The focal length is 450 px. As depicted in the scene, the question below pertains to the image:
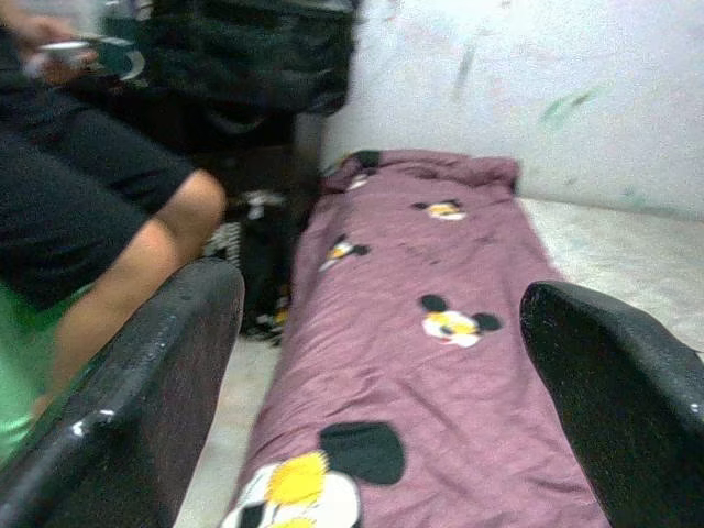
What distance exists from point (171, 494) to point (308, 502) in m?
0.417

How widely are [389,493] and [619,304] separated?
0.439 metres

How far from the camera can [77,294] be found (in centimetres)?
67.0

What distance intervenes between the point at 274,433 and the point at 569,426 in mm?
508

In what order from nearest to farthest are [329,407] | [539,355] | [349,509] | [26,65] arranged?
1. [539,355]
2. [349,509]
3. [329,407]
4. [26,65]

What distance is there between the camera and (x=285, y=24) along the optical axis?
0.899 m

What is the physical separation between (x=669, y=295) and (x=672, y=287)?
0.047 m

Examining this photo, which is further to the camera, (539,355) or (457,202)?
(457,202)

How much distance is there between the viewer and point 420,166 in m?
1.312

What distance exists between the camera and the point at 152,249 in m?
0.665

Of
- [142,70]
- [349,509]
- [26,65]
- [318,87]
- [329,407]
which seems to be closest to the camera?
[349,509]

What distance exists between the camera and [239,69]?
93.6 cm

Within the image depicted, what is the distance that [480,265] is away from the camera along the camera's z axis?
899 mm

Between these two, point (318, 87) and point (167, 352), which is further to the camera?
point (318, 87)

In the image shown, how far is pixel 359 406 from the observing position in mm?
552

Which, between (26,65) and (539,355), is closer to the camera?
(539,355)

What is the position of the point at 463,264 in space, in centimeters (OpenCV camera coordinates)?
(21.9, 0.0, 89.4)

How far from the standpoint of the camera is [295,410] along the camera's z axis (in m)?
0.559

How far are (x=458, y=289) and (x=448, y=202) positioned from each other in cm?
41.8

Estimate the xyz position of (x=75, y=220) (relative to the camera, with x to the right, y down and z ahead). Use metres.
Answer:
(-0.390, -0.062, 0.624)

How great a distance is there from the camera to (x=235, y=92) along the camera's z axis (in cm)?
95.4

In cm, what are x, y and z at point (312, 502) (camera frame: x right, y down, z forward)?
(-4.0, 23.3, 43.8)

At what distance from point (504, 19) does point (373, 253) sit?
31.85 inches
